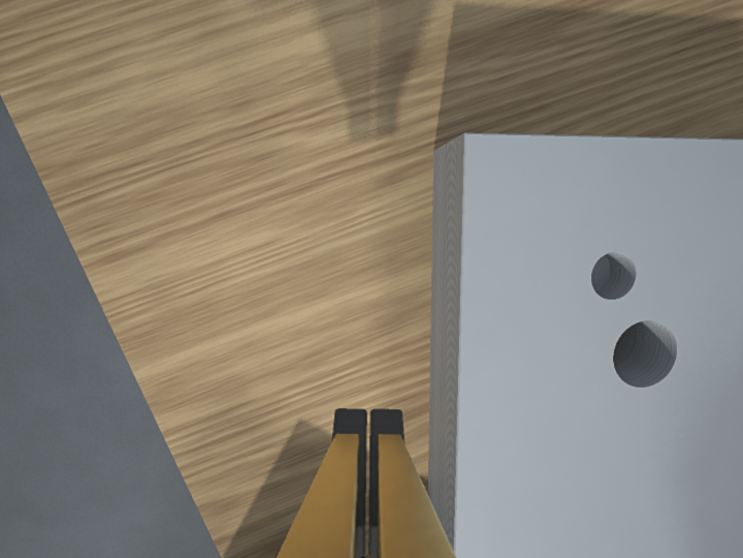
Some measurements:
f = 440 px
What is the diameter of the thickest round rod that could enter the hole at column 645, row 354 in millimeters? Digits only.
24
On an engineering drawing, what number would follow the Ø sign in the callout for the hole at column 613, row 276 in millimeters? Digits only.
16
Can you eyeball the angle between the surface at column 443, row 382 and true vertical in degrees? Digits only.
0
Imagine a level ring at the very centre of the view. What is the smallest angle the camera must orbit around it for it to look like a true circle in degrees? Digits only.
10
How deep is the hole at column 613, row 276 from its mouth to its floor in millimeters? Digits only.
13
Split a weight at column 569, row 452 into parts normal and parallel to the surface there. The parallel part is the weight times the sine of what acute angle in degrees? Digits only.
0
